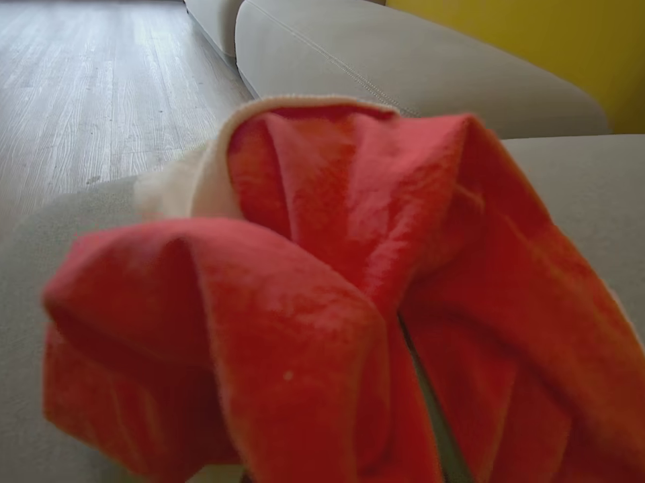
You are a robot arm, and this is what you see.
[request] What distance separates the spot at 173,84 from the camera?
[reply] That's 131.6 cm.
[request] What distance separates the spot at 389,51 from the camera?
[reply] That's 62.6 cm.
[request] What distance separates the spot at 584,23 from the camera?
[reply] That's 62.9 cm.
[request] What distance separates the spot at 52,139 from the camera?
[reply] That's 96.5 cm.
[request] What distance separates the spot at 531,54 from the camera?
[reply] That's 74.6 cm.
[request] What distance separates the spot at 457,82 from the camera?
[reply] That's 52.1 cm.
